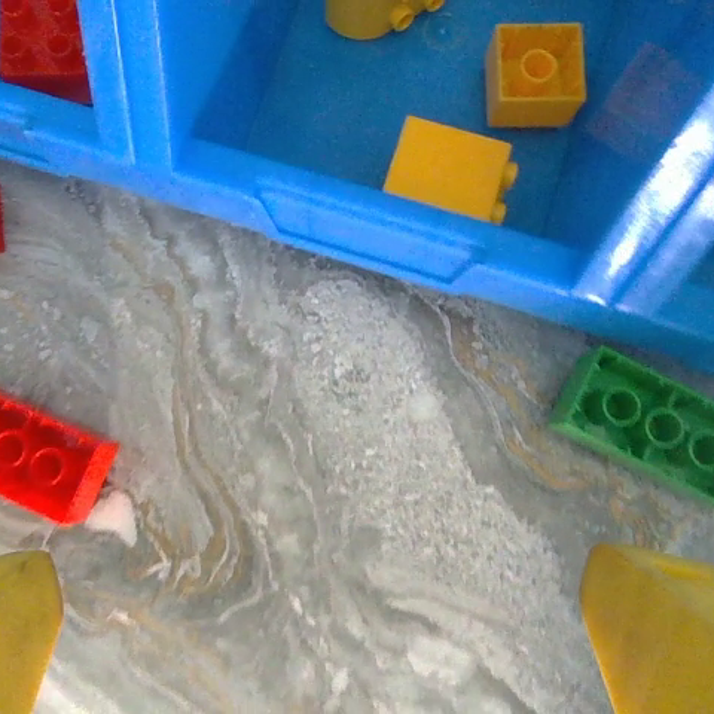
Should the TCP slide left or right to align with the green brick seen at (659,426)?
right
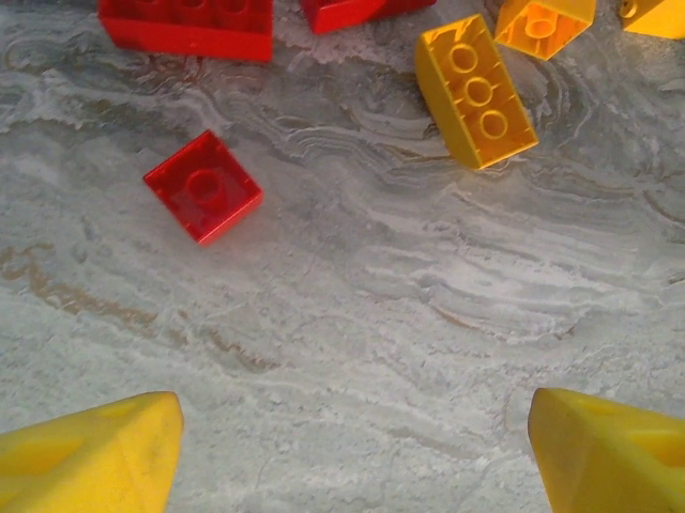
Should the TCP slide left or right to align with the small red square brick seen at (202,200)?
left
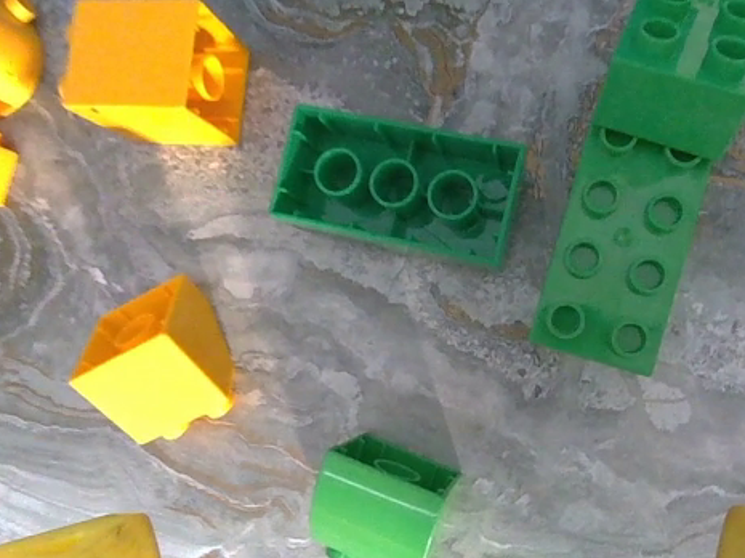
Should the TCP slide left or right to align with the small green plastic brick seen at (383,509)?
left
